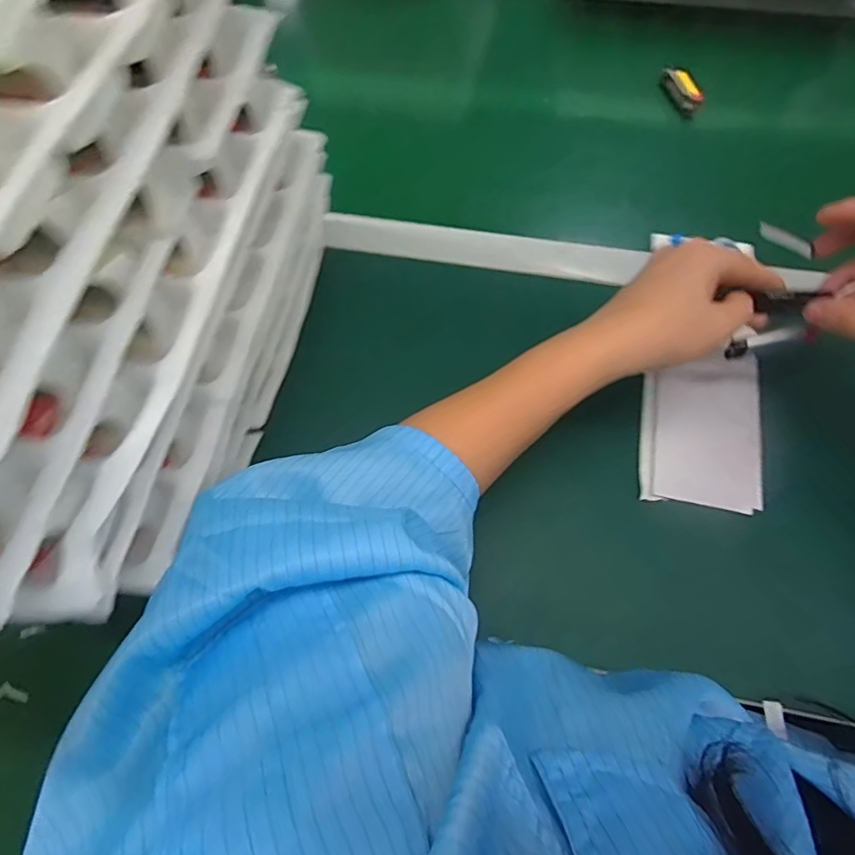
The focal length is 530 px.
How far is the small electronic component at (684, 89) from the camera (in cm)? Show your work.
Edges: (666, 67), (696, 112)
True size ≈ 5.5 cm
Size in pixels = √((696 − 666)² + (112 − 67)²) = 54 px
Distance from the camera = focal length × true size / size in pixels = 530 × 5.5 / 54 = 54.0 cm
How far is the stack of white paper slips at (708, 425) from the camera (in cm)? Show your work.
Edges: (717, 353), (718, 509)
True size ≈ 11.2 cm
Size in pixels = √((718 − 717)² + (509 − 353)²) = 156 px
Distance from the camera = focal length × true size / size in pixels = 530 × 11.2 / 156 = 38.1 cm
